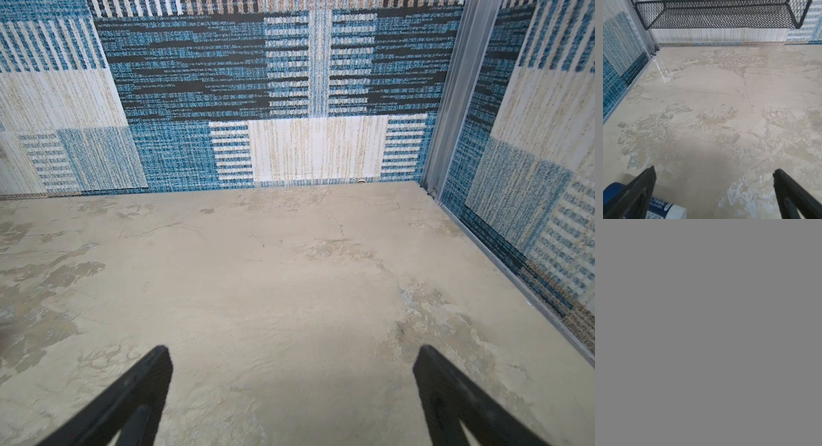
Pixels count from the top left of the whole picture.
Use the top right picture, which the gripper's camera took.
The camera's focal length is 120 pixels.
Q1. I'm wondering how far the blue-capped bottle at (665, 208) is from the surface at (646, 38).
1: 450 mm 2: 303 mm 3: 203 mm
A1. 1

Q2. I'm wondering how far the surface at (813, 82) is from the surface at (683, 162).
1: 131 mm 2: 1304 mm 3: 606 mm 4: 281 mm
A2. 4

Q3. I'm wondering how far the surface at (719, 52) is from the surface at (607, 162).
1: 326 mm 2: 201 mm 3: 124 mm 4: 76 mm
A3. 1

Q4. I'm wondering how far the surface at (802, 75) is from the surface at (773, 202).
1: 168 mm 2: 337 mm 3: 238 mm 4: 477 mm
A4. 3

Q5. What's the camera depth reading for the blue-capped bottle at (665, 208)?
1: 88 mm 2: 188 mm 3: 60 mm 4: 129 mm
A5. 4

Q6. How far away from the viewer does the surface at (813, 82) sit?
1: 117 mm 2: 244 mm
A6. 2

